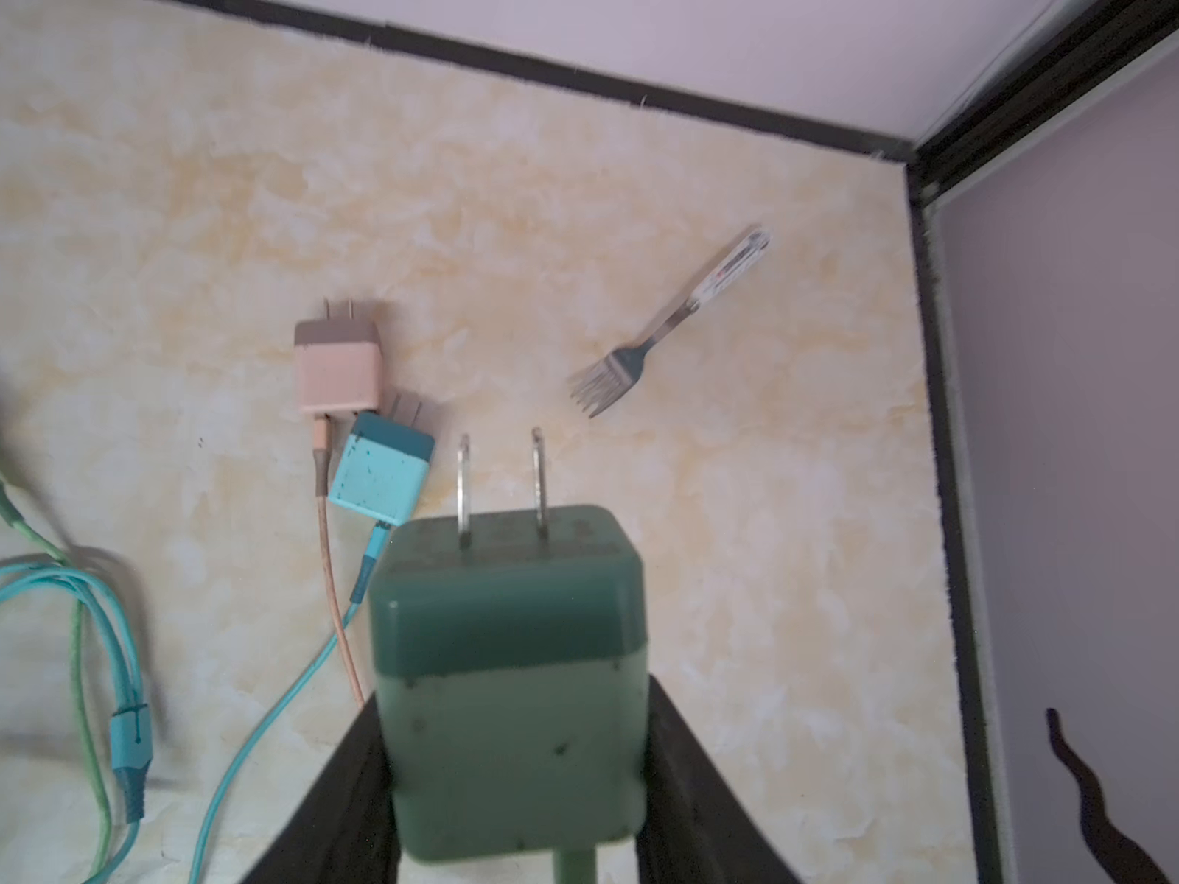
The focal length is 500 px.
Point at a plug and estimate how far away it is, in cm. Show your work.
Location: (505, 597)
Edge pixels: (372, 654), (646, 637)
Size in pixels = sqrt((646 - 372)^2 + (654 - 637)^2) = 275 px
Physical size ≈ 3.9 cm
Depth = focal length * physical size / size in pixels = 500 * 3.9 / 275 = 7.1 cm
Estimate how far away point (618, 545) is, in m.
0.074
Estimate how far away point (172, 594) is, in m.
0.242
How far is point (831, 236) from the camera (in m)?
0.344
